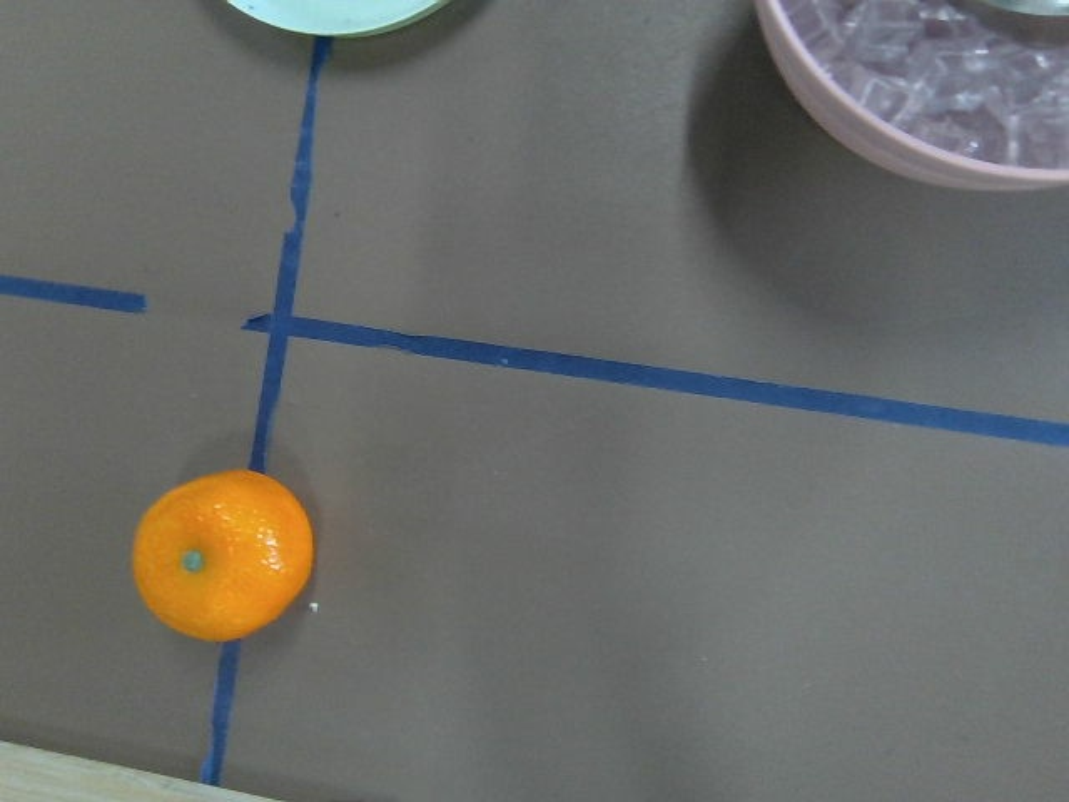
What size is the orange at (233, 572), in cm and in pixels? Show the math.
True span ≈ 6.9 cm
Edge pixels: (188, 483), (260, 626)
Span in pixels = √((260 - 188)² + (626 - 483)²) = 160 px
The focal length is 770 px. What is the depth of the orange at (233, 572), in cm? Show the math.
Distance from the camera = focal length × true span / span in pixels = 770 × 6.9 / 160 = 33.2 cm
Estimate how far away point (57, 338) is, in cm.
39.3
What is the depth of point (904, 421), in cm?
34.8
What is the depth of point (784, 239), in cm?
35.5
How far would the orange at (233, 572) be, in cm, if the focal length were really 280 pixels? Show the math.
Distance from the camera = focal length × true span / span in pixels = 280 × 6.9 / 160 = 12.1 cm
